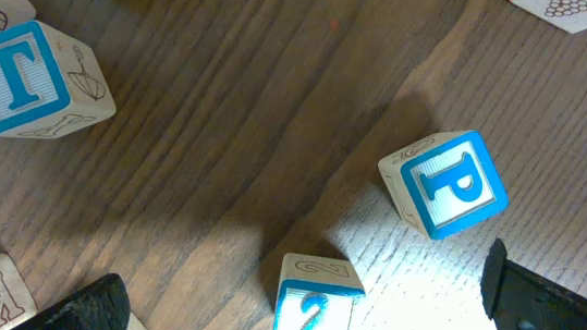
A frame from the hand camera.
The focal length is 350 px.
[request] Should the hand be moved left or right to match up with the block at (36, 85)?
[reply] left
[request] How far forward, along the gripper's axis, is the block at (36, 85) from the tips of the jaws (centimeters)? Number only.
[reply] 4.3
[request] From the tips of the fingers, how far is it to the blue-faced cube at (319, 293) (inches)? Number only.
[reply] 1.0
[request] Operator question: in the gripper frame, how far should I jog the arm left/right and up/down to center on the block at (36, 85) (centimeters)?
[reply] left: 8.6 and up: 5.0
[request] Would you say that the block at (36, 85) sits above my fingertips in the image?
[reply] yes
